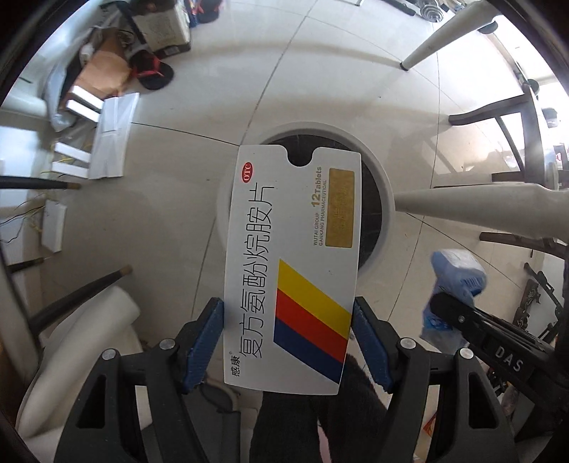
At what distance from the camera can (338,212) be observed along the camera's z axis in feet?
0.348

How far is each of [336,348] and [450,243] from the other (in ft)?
2.534

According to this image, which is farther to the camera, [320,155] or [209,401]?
[209,401]

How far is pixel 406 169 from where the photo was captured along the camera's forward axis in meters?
0.567

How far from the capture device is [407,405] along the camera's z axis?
1.69 inches

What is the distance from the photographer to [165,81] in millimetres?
418

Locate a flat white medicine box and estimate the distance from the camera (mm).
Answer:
(295, 264), 107 mm

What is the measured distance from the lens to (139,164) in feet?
1.497

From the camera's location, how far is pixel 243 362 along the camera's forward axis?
0.350 feet

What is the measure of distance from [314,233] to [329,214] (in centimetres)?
1.2

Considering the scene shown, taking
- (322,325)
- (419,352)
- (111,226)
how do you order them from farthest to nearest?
(111,226)
(322,325)
(419,352)

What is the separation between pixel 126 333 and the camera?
1.249ft

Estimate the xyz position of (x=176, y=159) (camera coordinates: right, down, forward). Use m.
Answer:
(-0.282, -0.212, 0.473)

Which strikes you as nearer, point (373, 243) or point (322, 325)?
point (322, 325)

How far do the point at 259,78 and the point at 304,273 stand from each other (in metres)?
0.598

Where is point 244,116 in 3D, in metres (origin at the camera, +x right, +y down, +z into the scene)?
(-0.110, -0.322, 0.484)

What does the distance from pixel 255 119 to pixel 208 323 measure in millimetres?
534

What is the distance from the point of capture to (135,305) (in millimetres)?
401
